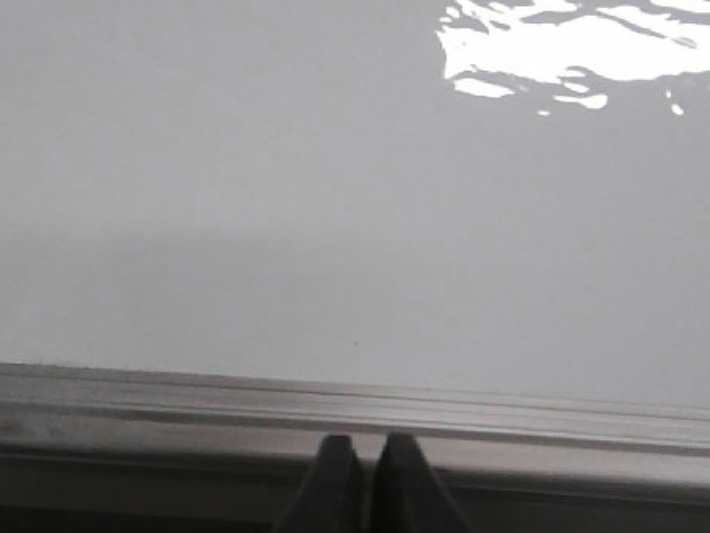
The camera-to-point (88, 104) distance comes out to 19.9cm.
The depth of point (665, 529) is 17.4cm.
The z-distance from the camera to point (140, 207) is 19.4cm.
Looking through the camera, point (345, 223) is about 19.1cm away.
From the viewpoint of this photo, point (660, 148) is 19.0cm away.
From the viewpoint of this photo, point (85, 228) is 19.4cm away.
